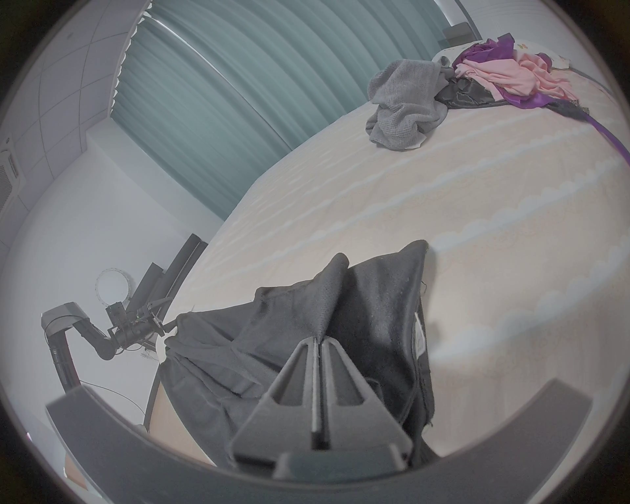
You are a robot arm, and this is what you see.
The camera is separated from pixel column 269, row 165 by 164 cm.
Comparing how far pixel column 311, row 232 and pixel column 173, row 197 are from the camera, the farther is pixel column 173, row 197.
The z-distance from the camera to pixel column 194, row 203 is 212 cm.
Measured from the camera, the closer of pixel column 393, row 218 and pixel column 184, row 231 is pixel column 393, row 218.
